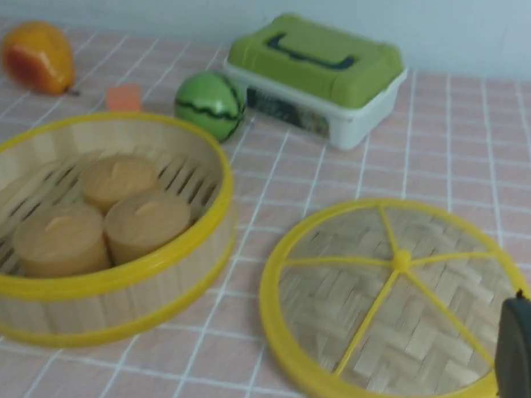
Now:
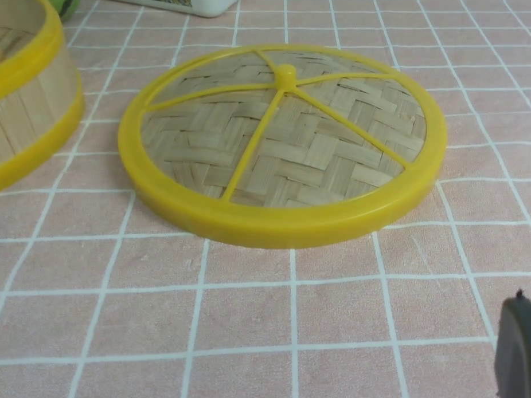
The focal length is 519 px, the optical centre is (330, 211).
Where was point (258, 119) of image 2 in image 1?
[373, 299]
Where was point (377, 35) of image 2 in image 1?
[488, 191]
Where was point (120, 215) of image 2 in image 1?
[252, 365]
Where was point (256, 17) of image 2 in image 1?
[381, 155]
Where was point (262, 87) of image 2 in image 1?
[380, 263]
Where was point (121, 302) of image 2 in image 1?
out of view
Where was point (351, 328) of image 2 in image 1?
out of view
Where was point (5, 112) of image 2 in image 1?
[182, 267]
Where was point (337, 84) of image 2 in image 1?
[444, 266]
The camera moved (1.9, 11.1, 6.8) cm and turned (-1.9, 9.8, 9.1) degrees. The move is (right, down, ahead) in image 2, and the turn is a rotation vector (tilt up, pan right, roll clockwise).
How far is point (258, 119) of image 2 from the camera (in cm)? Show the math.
Same point in image 1: (373, 299)
Lens distortion: small
Without the rotation = (373, 299) rotated by (1.9, -9.8, -9.1) degrees = (296, 280)
Disparity in y = 280 - 119 = 161 px
Pixels from centre = 280 - 211 = 69 px
Depth = (focal length * move down - pixels from centre * move ahead) / disparity = (519 * 11.1 - 69 * 6.8) / 161 = (5760.9 - 469.2) / 161 = 5291.7 / 161 = 32.9 cm
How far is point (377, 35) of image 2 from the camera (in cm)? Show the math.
Same point in image 1: (488, 191)
Lens distortion: small
Without the rotation = (488, 191) rotated by (1.9, -9.8, -9.1) degrees = (389, 158)
Disparity in y = 158 - 35 = 123 px
Pixels from centre = 158 - 211 = -53 px
Depth = (focal length * move down - pixels from centre * move ahead) / disparity = (519 * 11.1 - (-53) * 6.8) / 123 = (5760.9 - (-360.4)) / 123 = 6121.3 / 123 = 49.8 cm
